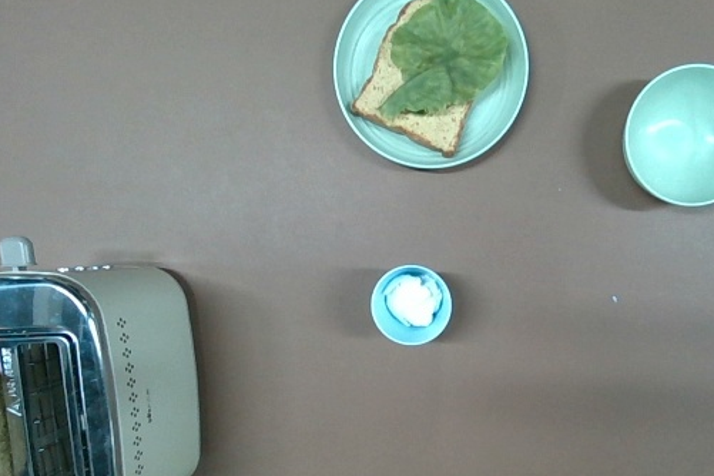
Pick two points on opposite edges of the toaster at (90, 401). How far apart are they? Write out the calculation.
Actual size: about 17.4 cm
Edges: (4, 401), (197, 401)
Size in the image = 197 - 4 = 193 px
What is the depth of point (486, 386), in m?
0.616
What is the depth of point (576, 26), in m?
0.570
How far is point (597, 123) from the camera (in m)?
0.580
